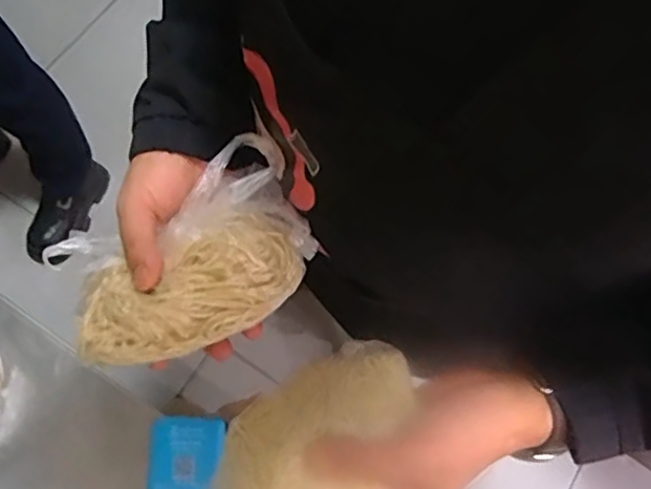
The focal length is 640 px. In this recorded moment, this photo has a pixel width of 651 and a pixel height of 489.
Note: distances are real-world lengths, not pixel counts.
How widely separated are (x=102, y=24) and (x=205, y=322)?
153.5 centimetres

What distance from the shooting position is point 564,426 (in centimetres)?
35.6

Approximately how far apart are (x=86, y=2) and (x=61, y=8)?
0.239 ft

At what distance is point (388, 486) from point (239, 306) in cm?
13.7

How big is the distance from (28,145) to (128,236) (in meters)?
0.994

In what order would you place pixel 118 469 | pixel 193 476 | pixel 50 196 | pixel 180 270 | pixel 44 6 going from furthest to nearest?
pixel 44 6 > pixel 50 196 > pixel 118 469 > pixel 193 476 > pixel 180 270

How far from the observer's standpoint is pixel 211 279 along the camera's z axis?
0.391 m

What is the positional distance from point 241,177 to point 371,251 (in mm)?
95

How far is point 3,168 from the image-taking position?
1.478 meters

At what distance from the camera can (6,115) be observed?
1170mm

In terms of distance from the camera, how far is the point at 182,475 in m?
0.571

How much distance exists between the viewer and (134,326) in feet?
1.249

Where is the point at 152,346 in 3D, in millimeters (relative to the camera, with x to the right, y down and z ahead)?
(-106, 63, 393)

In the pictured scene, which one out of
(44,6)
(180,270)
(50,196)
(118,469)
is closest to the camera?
(180,270)

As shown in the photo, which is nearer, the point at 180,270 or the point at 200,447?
the point at 180,270

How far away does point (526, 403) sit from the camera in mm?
356

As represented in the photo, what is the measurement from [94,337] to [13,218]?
47.62 inches

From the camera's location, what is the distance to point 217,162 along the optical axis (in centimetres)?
40.5

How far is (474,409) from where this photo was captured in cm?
35.8

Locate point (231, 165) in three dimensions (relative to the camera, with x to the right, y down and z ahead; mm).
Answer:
(-60, -51, 408)

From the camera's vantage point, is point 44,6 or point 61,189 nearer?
point 61,189

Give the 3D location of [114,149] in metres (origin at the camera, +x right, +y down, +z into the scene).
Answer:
(-0.582, -0.262, 1.768)

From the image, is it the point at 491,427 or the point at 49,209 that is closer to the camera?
the point at 491,427
